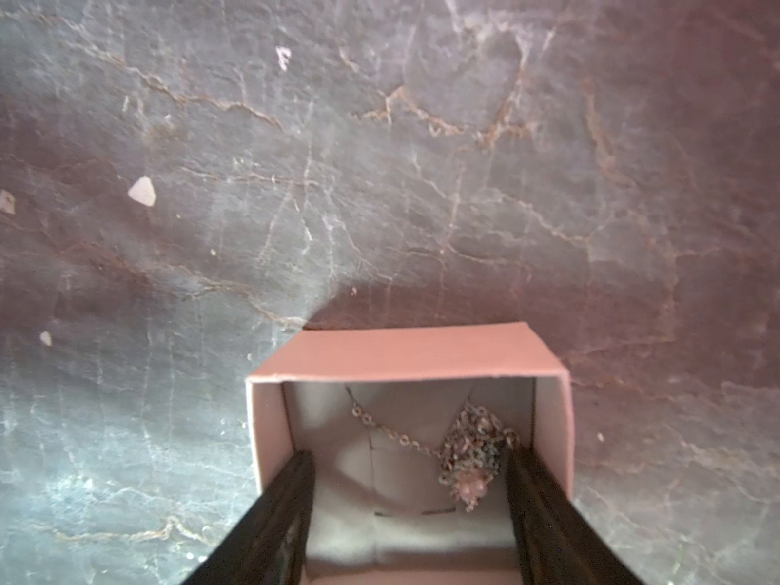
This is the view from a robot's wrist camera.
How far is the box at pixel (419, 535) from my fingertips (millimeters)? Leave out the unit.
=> 24
